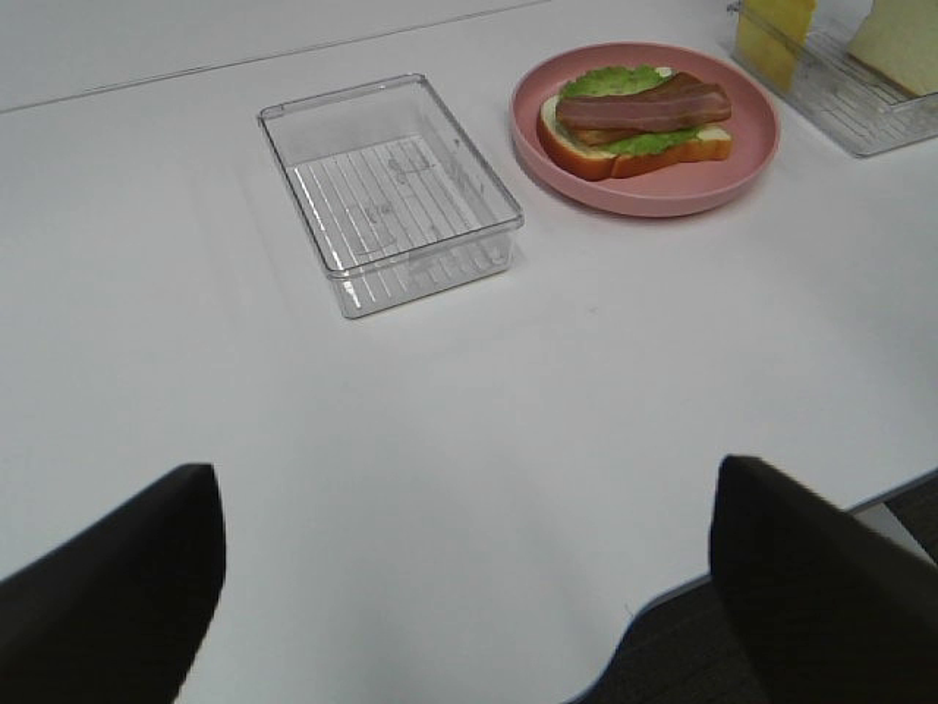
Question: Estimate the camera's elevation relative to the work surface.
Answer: 0.356 m.

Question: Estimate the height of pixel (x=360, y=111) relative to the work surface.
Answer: 0.031 m.

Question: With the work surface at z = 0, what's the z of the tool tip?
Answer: 0.244 m.

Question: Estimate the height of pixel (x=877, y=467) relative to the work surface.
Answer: 0.000 m.

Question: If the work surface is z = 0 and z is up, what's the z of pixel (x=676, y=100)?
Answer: 0.039 m.

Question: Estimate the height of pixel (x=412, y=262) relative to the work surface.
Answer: 0.036 m.

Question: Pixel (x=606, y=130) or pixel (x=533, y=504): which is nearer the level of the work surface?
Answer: Pixel (x=533, y=504).

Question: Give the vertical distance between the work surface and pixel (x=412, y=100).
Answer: 0.034 m.

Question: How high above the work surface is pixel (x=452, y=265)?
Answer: 0.020 m.

